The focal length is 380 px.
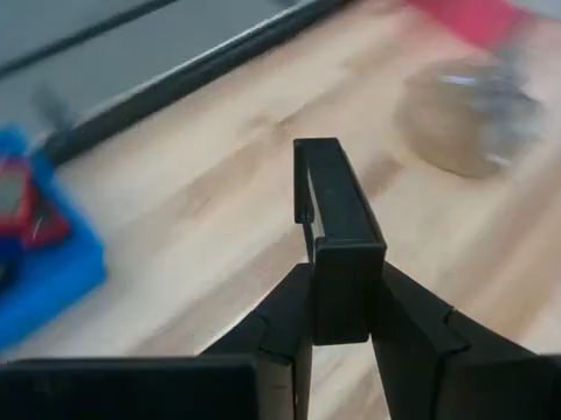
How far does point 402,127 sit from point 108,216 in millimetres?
310

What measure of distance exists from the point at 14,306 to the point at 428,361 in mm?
292

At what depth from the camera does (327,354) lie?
0.30 meters

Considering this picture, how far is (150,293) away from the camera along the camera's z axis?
32.2 cm

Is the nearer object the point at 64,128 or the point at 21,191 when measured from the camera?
the point at 21,191

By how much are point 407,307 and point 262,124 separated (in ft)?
1.18

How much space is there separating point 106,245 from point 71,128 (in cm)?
13.5

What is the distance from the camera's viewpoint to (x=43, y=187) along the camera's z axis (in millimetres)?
327

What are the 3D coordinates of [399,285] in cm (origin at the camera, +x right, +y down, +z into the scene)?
(2.8, 1.8, 8.6)

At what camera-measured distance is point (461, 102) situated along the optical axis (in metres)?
0.39

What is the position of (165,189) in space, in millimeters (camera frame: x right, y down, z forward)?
(-109, -19, 372)

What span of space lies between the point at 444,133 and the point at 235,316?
0.865 ft

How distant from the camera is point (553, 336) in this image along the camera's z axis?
0.982 ft

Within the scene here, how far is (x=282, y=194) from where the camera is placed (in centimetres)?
36.9

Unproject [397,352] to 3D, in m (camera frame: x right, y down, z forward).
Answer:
(0.026, 0.031, 0.081)

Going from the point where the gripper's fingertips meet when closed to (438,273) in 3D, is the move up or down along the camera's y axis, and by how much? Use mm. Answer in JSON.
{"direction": "down", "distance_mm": 37}

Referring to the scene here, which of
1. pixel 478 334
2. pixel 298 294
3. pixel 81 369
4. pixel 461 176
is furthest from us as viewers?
pixel 461 176

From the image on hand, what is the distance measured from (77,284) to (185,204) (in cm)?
11.1

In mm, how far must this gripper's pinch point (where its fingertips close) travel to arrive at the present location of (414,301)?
33

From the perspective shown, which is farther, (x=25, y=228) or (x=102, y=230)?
(x=102, y=230)

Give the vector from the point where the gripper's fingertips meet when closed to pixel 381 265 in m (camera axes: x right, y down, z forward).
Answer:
(0.006, -0.007, -0.018)

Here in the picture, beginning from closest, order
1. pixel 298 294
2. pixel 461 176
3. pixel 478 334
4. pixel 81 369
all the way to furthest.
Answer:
pixel 81 369, pixel 478 334, pixel 298 294, pixel 461 176

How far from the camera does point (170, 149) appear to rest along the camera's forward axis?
0.40 metres

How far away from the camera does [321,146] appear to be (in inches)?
5.05

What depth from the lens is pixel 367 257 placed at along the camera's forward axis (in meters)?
0.09

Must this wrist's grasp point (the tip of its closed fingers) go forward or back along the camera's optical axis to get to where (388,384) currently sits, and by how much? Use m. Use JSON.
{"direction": "back", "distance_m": 0.020}

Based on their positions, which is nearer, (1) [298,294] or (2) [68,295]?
(1) [298,294]
